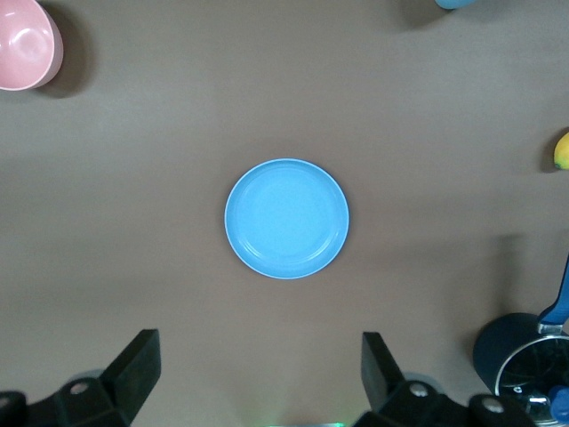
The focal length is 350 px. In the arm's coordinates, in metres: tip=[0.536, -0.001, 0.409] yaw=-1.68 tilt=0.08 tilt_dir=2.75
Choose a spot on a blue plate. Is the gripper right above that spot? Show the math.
Blue plate: pixel (286, 218)
Where the gripper would land: (283, 203)
Error right in the picture: about 0.006 m
Error up in the picture: about -0.026 m
Picture right, in the arm's axes = (cos(yaw), sin(yaw)) = (cos(-1.68), sin(-1.68)) = (-0.109, -0.994)
Picture up, in the arm's axes = (-sin(yaw), cos(yaw)) = (0.994, -0.109)
Move = error right * picture right + error up * picture up = 0.006 * (-0.109, -0.994) + (-0.026) * (0.994, -0.109) = (-0.026, -0.003) m
New position = tip + move = (0.536, -0.001) + (-0.026, -0.003) = (0.510, -0.004) m
Distance to move = sqrt((-0.026)^2 + (-0.003)^2) = 0.026 m
Lined up (within 0.02 m)? 0.026 >= 0.02, so no
